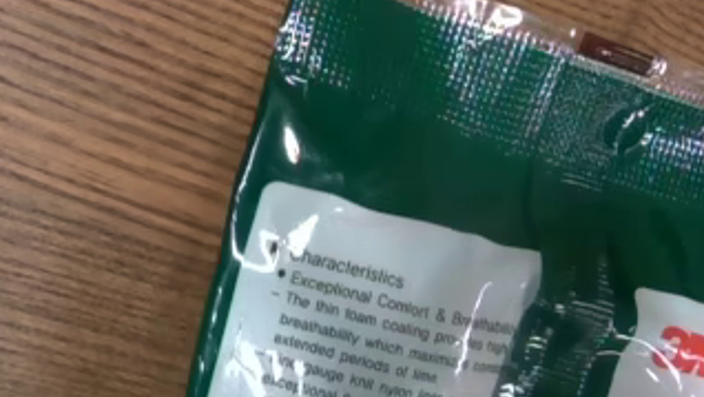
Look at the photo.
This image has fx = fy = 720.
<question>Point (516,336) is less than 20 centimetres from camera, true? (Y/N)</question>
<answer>Y.</answer>
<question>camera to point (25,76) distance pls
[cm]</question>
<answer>About 12.4 centimetres.</answer>
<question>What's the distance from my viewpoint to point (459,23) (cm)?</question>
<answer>About 14.1 centimetres.</answer>
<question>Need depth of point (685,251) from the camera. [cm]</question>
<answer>About 14.4 centimetres.</answer>
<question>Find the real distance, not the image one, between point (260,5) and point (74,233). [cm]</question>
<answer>About 5.4 centimetres.</answer>
